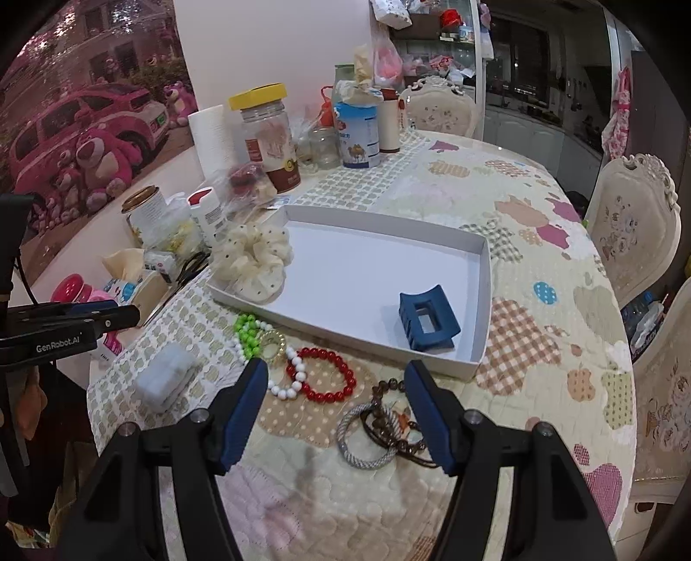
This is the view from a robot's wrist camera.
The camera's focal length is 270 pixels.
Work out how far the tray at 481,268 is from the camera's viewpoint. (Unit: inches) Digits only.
12.5
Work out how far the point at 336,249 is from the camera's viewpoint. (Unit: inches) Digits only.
15.2
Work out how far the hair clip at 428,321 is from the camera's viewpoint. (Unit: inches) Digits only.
10.9
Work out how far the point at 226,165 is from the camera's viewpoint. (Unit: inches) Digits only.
19.3
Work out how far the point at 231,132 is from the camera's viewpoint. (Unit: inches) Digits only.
18.5
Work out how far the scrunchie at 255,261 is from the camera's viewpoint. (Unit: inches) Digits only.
13.4
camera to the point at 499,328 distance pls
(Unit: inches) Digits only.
10.2
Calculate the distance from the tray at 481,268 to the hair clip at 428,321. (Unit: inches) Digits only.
4.8
